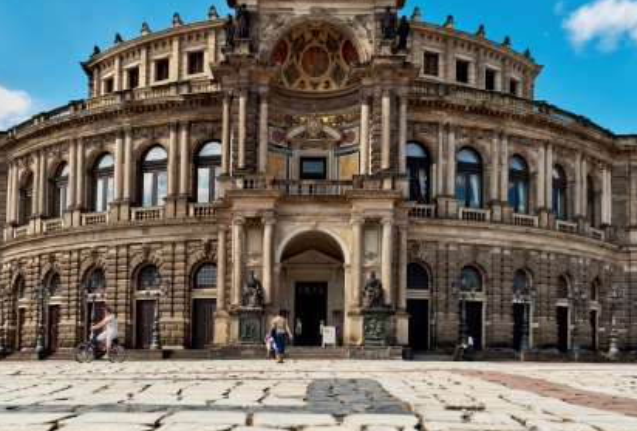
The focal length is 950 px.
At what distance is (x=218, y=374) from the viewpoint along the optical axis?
1865 centimetres

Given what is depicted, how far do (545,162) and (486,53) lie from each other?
23.8 ft

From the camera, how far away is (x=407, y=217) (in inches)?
1564

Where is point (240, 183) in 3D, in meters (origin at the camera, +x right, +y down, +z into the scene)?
(-3.13, -1.31, 37.94)

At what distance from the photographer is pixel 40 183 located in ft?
154

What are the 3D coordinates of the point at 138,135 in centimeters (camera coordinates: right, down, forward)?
(-842, -376, 4404)

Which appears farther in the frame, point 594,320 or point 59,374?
point 594,320

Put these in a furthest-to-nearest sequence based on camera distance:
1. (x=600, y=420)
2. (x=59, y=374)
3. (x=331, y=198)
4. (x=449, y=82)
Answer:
(x=449, y=82) > (x=331, y=198) > (x=59, y=374) > (x=600, y=420)

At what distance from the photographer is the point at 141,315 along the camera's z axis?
43170 mm

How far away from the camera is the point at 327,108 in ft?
137

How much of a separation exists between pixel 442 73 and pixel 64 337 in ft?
73.0

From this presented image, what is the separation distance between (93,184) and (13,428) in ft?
132

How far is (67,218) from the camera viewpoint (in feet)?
149

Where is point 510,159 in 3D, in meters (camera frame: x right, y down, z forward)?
(9.01, -2.62, 44.71)

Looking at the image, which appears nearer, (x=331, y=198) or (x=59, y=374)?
(x=59, y=374)

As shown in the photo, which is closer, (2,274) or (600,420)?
(600,420)

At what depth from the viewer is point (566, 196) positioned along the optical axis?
46804mm

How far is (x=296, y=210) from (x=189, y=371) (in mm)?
17803

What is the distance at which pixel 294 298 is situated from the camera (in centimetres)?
4103

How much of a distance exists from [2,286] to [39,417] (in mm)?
42613

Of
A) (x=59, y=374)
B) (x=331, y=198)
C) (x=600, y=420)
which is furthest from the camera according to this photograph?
(x=331, y=198)

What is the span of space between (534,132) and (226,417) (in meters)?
39.0

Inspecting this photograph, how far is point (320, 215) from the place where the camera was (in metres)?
38.0
